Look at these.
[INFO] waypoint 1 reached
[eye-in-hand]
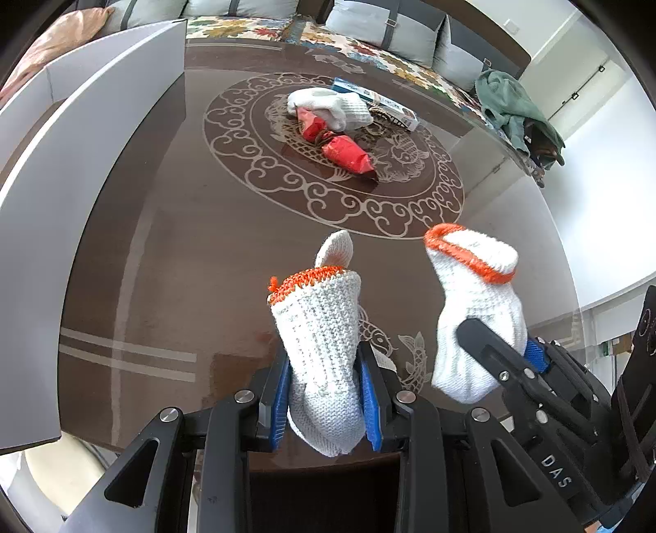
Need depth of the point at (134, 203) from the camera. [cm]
16.7 centimeters
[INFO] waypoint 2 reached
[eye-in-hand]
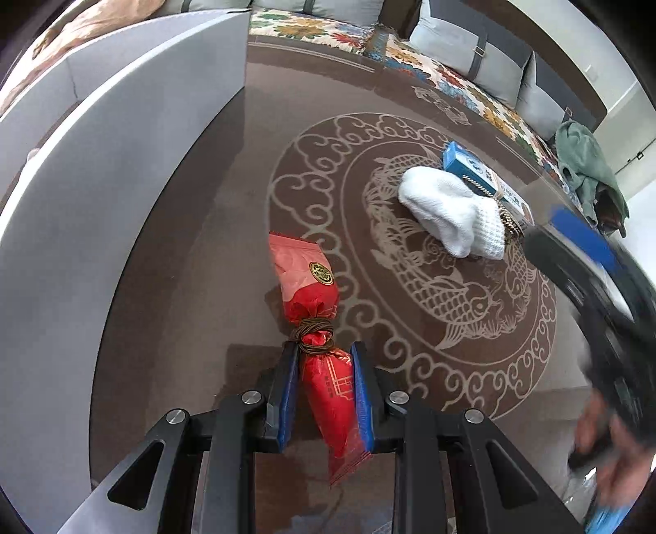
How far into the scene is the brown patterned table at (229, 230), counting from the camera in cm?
15.8 centimeters
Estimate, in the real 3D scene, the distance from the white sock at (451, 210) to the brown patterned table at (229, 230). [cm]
15.1 centimeters
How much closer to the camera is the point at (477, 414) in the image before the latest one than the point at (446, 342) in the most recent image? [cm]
10.4 centimeters
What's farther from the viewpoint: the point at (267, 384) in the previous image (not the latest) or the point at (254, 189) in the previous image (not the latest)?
the point at (254, 189) in the previous image (not the latest)
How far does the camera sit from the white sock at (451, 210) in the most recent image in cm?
15.2 centimeters
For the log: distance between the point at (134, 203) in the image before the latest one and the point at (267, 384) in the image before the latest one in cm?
19.6 centimeters
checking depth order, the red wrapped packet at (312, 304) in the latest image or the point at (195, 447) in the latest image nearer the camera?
the point at (195, 447) in the latest image
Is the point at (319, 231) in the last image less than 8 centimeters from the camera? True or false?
false
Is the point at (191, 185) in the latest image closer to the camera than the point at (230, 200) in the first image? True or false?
true
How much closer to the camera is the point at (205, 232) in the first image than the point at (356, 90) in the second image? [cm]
7.4 centimeters
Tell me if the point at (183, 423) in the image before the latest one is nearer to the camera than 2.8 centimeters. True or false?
false
